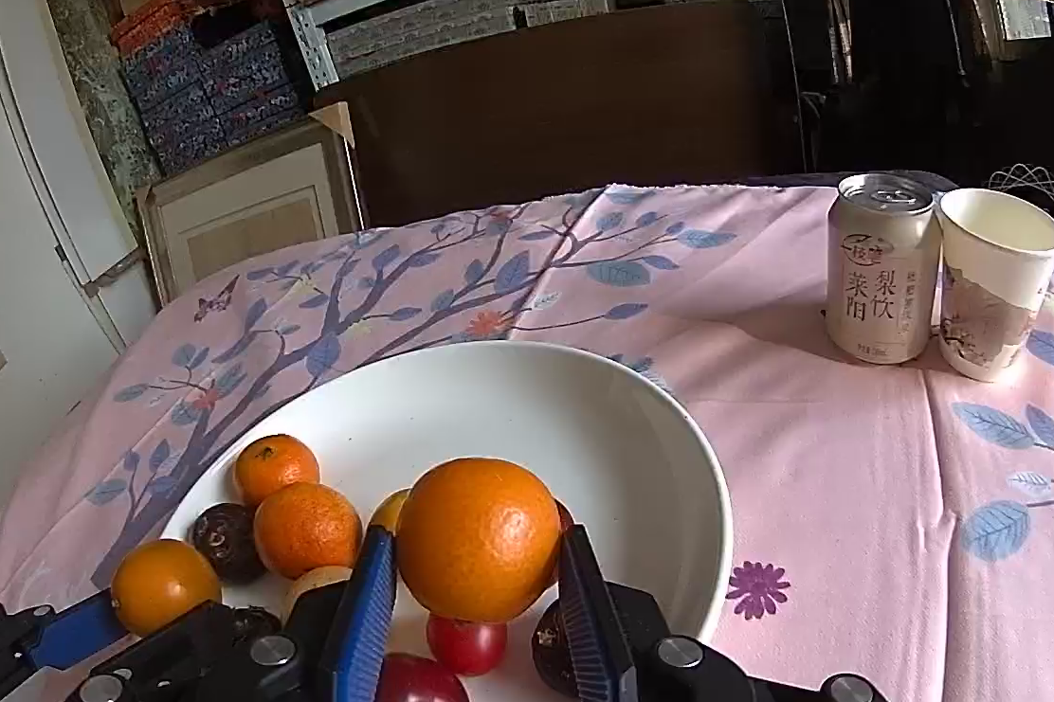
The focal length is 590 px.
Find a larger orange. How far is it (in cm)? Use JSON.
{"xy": [477, 537], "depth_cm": 11.3}
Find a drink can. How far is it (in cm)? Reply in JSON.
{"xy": [880, 279], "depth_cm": 23.5}
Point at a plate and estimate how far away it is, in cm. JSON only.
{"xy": [664, 432], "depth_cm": 24.0}
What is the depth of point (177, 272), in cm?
133.3
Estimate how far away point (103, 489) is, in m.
0.368
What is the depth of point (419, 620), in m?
0.223
